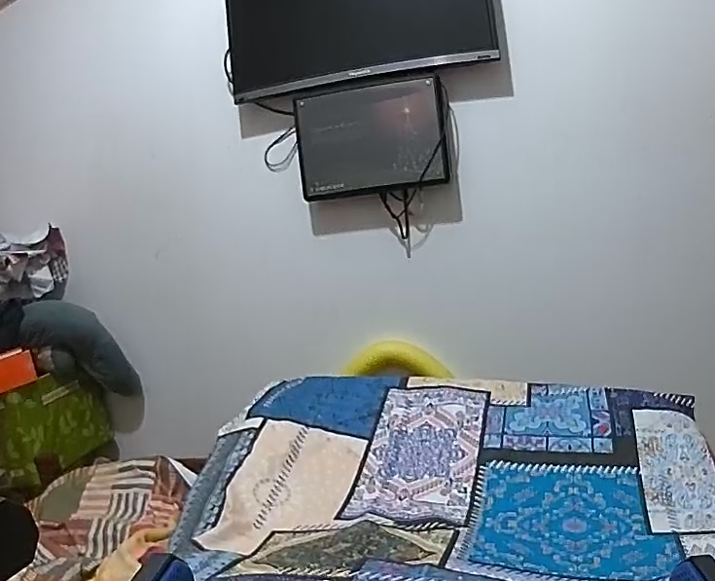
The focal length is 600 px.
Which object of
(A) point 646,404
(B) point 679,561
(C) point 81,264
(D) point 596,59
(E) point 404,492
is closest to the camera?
(B) point 679,561

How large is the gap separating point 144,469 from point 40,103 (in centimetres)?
142.4

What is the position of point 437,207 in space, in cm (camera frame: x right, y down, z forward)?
(20.8, -22.3, 158.9)

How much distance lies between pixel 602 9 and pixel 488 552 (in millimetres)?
1409

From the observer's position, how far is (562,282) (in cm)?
153.0

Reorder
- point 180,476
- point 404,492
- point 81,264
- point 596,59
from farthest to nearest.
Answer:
point 81,264 → point 596,59 → point 180,476 → point 404,492

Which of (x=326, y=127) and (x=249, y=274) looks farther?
(x=249, y=274)

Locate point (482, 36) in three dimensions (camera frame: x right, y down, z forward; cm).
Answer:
(29.5, -65.9, 142.1)

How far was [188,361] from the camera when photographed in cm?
185.4

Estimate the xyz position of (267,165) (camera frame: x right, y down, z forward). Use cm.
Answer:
(-26.1, -36.1, 169.4)

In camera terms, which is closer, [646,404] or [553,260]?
[646,404]

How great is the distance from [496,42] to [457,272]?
24.66 inches

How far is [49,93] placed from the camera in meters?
1.853

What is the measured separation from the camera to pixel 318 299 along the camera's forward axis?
1.716 m

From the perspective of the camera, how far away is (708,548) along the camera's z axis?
1.812ft

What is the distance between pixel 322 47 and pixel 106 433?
4.554 ft

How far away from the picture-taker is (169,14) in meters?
1.702

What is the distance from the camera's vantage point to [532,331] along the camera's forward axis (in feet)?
5.156

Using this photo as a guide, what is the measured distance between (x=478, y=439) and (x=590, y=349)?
0.827 metres

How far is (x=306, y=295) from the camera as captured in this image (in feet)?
5.650

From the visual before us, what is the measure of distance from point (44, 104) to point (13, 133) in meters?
0.182

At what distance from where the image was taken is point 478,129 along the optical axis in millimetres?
1528

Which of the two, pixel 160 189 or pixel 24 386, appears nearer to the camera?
pixel 24 386
